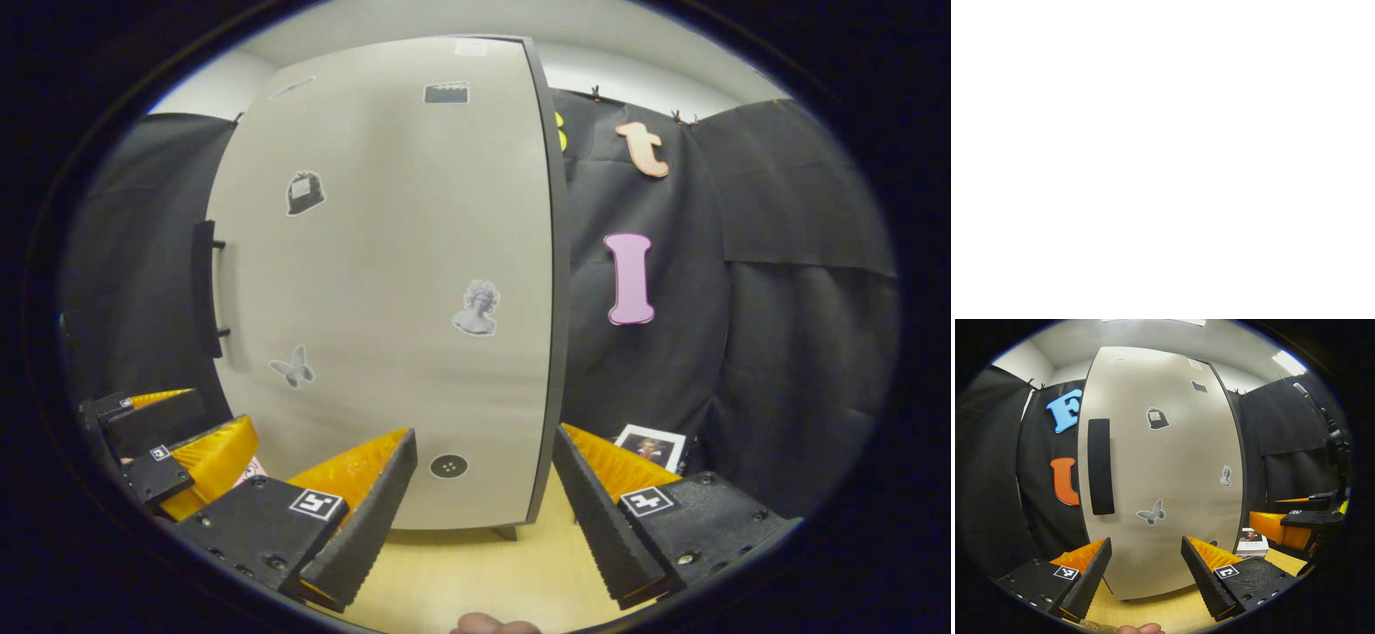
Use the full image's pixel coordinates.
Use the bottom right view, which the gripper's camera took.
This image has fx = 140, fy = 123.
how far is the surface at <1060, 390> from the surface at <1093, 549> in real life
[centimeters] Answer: 107.9 centimeters.
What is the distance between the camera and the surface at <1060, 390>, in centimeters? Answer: 56.9 centimeters.
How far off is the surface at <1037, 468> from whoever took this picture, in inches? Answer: 20.8 inches.
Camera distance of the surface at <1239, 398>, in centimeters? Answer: 79.8 centimeters.
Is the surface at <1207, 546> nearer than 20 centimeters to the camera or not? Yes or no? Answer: Yes.
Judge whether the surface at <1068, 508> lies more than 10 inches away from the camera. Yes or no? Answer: Yes.
